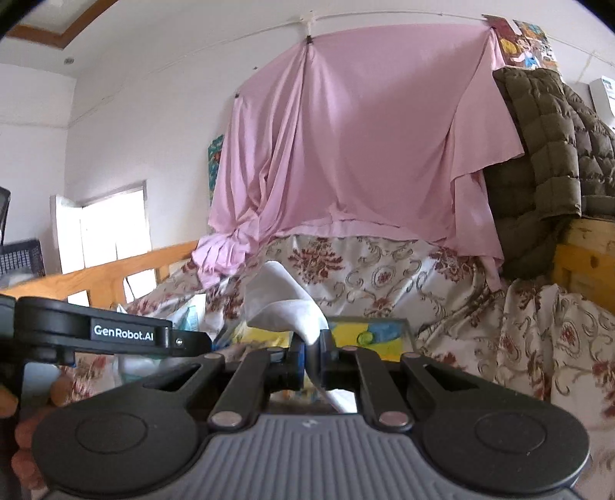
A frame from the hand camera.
How far is the spot at [196, 107] located from the olive puffer jacket at [545, 162]? If something is missing from the image, reply 'missing'.
approx. 1.558m

Along the viewing direction, how far away is the pink sheet at [365, 146]? If something is missing from the image, reply 'missing'.
approx. 1.031m

Determine whether the white cloth at [284, 303] is positioned at a distance of less than 0.3m from the camera. (yes/no)
If something is missing from the image, reply 'missing'.
yes

Distance of the spot at [231, 235] relative to the spot at [390, 279]?
approx. 0.637m

